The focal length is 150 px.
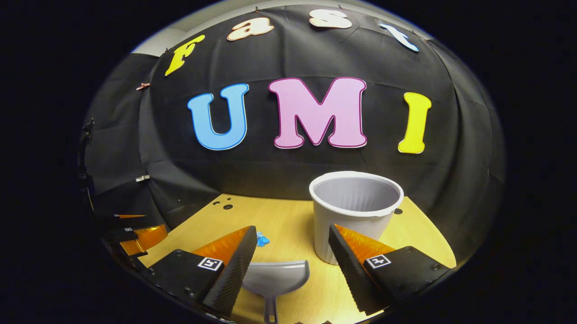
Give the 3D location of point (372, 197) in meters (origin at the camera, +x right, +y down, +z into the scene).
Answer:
(0.244, 0.106, 0.365)

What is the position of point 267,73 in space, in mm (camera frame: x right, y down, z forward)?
(-94, -459, 503)

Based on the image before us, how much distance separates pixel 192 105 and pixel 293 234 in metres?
0.883

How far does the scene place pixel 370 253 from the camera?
0.257ft

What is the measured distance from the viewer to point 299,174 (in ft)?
2.145

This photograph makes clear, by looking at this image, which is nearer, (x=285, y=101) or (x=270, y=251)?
(x=270, y=251)

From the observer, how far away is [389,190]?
0.305 m

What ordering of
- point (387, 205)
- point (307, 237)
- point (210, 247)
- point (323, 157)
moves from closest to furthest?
point (210, 247), point (387, 205), point (307, 237), point (323, 157)

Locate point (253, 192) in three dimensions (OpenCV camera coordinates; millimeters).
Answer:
(-199, 166, 758)

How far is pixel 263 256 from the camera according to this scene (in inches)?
13.93

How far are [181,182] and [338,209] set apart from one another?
38.78 inches

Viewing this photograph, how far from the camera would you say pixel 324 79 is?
1.542 feet

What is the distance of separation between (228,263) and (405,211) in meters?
0.723

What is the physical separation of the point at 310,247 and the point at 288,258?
85mm

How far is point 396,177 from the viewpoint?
0.554m

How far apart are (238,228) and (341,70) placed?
0.835 m

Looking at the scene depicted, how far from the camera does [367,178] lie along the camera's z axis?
14.54 inches

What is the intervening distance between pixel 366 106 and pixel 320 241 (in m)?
0.562

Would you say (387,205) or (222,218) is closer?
(387,205)

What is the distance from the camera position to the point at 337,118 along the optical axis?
0.519 m

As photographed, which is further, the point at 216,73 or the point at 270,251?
the point at 216,73

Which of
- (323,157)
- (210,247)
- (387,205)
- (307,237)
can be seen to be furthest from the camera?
(323,157)

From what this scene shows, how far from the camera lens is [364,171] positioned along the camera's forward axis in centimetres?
57.8
